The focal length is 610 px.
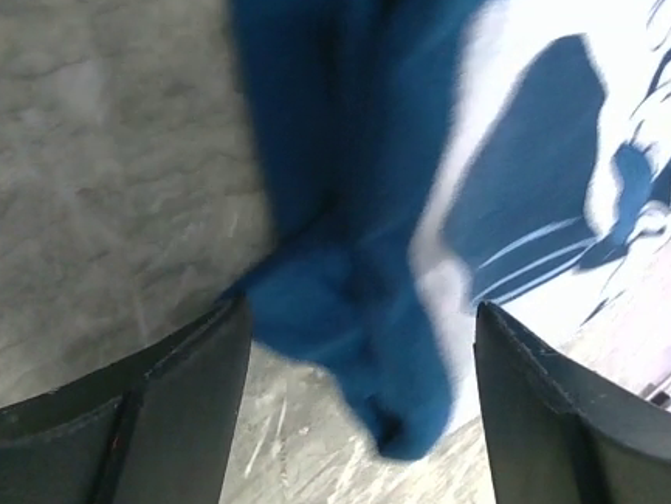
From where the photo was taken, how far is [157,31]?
0.108 m

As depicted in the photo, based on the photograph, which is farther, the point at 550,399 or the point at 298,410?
the point at 298,410

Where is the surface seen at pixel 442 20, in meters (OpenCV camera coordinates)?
(0.019, -0.042, 0.108)

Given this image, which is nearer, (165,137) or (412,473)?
(165,137)

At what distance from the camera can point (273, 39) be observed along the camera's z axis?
0.119 m

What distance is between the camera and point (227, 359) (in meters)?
0.133

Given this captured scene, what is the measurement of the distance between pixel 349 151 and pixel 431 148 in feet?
0.060

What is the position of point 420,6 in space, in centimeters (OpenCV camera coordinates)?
(1.5, -4.4, 10.8)

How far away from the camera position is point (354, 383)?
0.178 meters

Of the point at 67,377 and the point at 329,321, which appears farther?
the point at 329,321

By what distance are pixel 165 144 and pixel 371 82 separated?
42mm

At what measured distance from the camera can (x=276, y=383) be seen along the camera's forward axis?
0.183m

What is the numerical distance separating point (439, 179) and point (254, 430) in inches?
4.02

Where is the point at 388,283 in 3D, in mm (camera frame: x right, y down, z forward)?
(13, 7, 147)

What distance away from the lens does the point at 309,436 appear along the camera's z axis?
209 mm

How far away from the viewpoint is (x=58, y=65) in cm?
10.2

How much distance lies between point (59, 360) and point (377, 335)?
7.4cm

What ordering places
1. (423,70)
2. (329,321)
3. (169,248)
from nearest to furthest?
(423,70)
(169,248)
(329,321)

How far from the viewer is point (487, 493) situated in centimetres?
38.0

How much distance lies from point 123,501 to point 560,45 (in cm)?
12.3

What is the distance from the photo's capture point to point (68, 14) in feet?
0.323

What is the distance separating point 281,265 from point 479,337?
51 mm

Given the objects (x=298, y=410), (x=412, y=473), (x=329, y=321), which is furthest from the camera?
(x=412, y=473)
